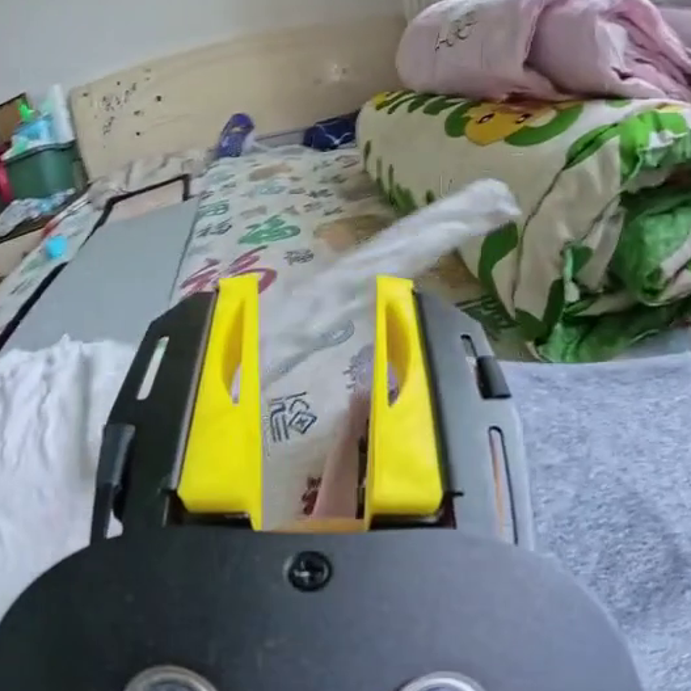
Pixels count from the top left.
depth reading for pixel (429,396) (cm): 8.2
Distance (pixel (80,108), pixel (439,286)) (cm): 238.7
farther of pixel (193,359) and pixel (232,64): pixel (232,64)
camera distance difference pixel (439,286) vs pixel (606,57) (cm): 32.1
